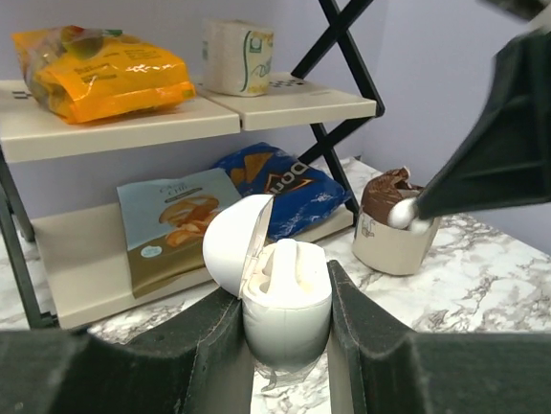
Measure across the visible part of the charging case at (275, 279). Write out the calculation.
Actual size ~ 4.8 cm
Endpoints: (235, 203), (317, 357)
Size in pixels = sqrt((317 - 235)**2 + (357 - 203)**2) = 174 px
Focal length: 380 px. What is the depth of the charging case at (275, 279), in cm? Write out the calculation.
Distance = focal length * actual size / size in pixels = 380 * 4.8 / 174 = 10.5 cm
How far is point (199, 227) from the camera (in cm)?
54.7
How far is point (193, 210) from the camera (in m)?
0.574
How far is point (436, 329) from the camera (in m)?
0.494
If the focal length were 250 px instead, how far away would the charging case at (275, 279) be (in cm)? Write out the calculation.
Distance = focal length * actual size / size in pixels = 250 * 4.8 / 174 = 6.9 cm
